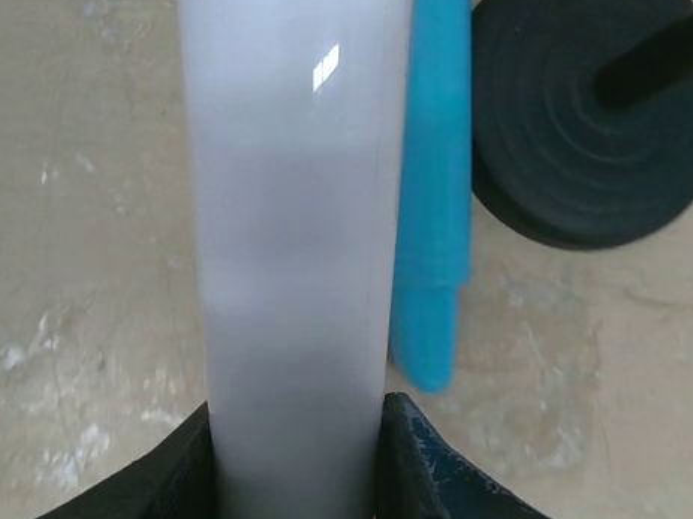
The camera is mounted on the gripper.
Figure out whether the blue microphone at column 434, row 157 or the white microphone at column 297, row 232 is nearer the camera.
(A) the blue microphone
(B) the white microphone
(B)
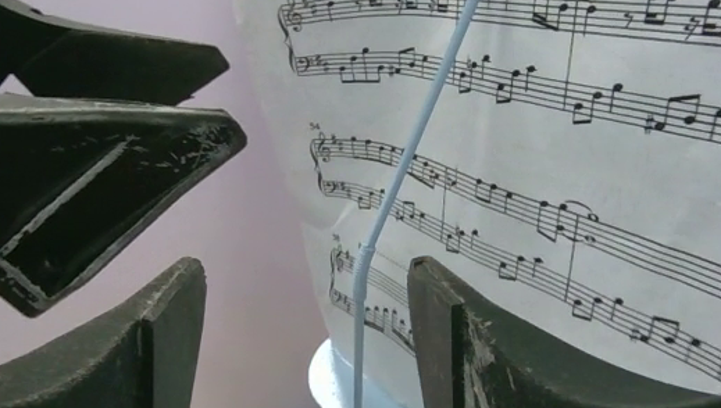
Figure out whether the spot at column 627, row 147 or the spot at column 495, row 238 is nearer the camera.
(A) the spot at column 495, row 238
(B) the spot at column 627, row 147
(B)
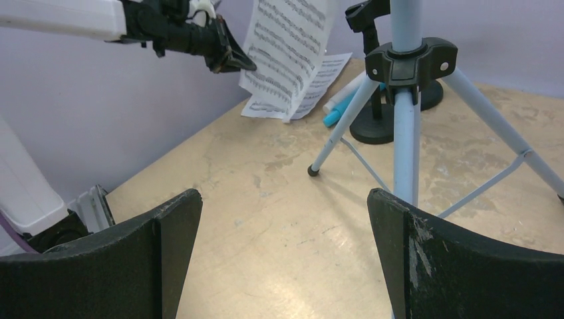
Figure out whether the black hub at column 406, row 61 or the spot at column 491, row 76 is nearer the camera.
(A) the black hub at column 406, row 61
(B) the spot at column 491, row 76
(A)
